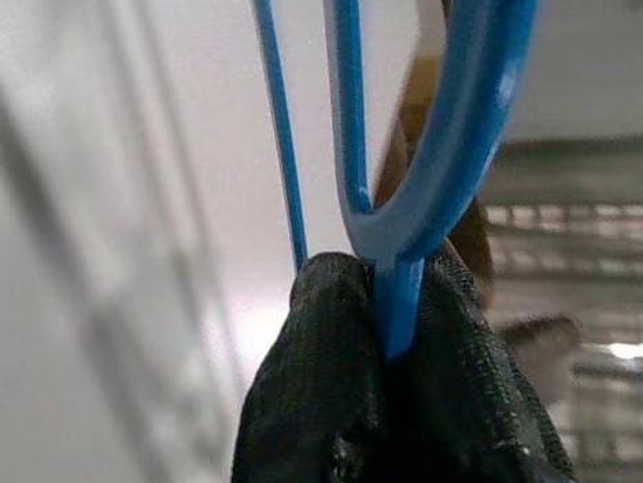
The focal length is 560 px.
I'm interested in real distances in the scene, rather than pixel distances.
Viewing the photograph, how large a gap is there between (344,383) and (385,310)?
0.012 meters

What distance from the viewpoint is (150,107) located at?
165mm

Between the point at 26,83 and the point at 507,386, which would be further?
the point at 26,83

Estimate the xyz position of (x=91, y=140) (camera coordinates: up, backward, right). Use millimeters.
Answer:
(26, -143, -60)

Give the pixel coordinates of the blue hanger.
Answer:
(472, 89)

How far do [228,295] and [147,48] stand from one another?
0.095 metres

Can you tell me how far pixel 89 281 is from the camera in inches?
5.68

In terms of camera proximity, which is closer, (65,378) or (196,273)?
(65,378)

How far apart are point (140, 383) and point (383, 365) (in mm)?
116

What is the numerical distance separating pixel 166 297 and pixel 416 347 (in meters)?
0.124

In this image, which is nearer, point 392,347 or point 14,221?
point 392,347

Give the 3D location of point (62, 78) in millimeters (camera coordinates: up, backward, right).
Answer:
(39, -132, -63)

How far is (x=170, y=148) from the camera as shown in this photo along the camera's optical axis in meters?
0.175

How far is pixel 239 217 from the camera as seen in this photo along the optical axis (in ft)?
0.718

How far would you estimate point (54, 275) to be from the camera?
0.133 metres

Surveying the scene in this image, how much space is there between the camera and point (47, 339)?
133mm

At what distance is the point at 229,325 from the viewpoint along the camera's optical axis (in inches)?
8.49

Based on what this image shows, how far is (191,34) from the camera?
183 mm
